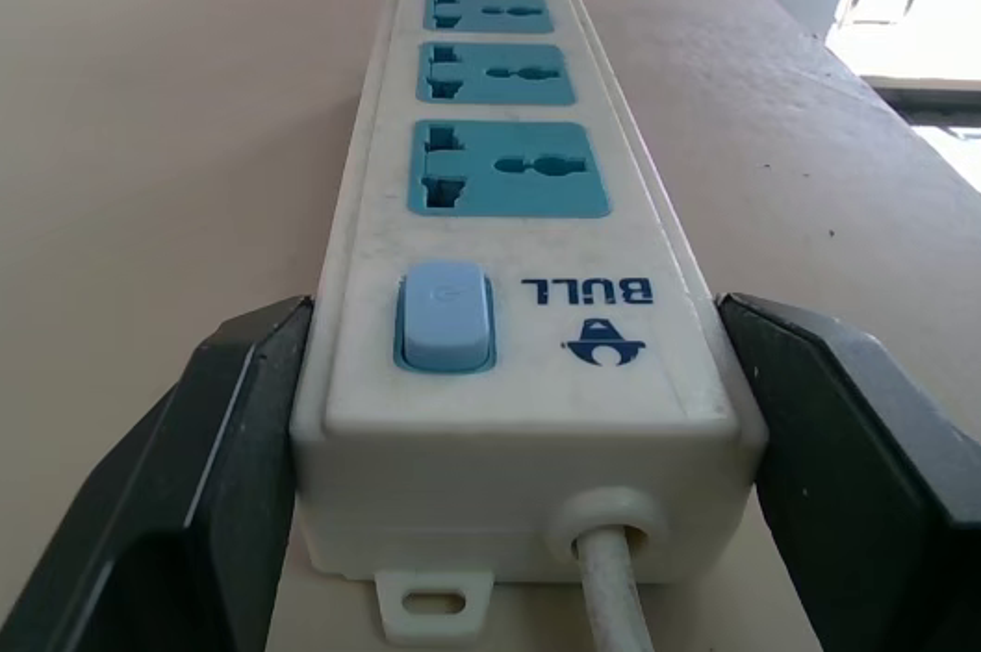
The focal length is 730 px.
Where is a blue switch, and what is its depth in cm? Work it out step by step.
Location: (447, 323)
Opposite edges: (399, 315), (490, 315)
Size in pixels = 490 - 399 = 91 px
Real size ~ 1.1 cm
Distance from the camera = focal length * real size / size in pixels = 730 * 1.1 / 91 = 8.8 cm
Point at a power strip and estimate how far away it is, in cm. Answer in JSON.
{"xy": [522, 382], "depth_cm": 8.6}
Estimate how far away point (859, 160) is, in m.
0.201
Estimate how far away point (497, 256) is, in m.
0.107
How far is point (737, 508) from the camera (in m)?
0.089
